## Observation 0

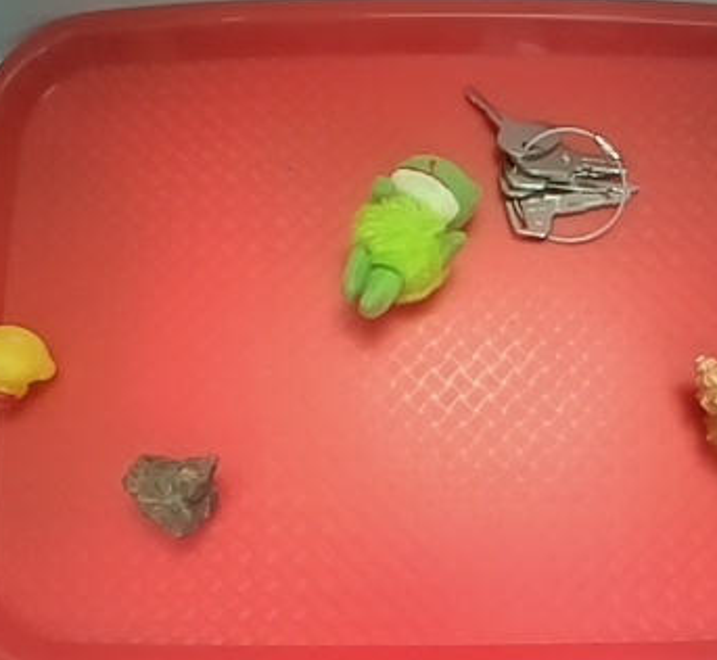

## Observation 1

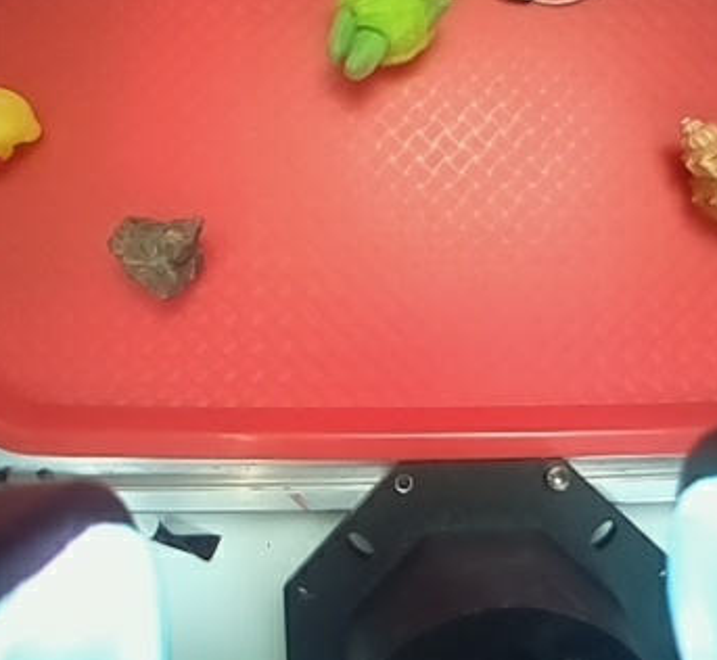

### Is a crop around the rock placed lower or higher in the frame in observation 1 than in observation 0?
higher

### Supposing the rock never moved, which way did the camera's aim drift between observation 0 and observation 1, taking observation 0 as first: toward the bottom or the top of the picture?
the bottom

